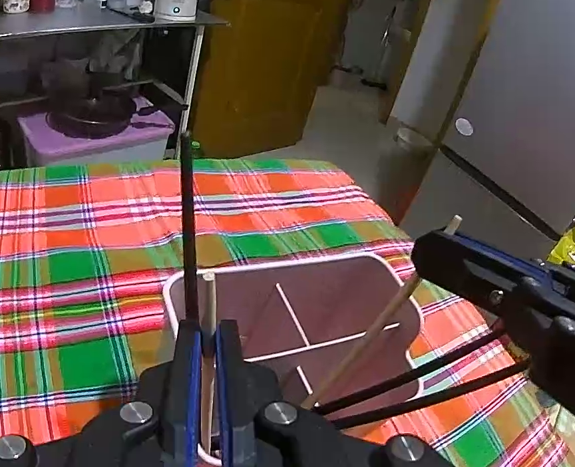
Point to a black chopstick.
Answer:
(188, 226)

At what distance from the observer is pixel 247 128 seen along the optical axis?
1.92 m

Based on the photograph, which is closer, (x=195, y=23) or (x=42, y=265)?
(x=42, y=265)

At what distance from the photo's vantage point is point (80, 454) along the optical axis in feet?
0.20

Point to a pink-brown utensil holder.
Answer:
(349,293)

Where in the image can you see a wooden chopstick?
[208, 312]

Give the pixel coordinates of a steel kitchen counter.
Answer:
[15, 33]

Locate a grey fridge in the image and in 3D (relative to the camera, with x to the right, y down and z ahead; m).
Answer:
[548, 80], at (0.747, -0.406, 0.909)

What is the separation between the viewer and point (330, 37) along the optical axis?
1.98 meters

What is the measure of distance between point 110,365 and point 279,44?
173.7cm

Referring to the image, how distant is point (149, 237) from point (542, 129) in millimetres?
1083

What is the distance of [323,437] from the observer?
0.244 feet

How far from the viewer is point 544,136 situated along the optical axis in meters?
0.97

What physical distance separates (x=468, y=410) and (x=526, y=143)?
3.071 ft

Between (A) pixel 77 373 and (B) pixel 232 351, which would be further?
(A) pixel 77 373

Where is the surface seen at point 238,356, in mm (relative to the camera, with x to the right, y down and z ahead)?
(-12, 31, 100)

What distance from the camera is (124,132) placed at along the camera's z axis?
4.277 feet

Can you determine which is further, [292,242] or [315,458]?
[292,242]

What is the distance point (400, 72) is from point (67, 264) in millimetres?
3108

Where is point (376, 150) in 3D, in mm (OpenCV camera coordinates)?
(602, -544, 2644)

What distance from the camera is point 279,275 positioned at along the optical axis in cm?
24.2

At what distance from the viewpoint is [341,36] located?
3.31 meters
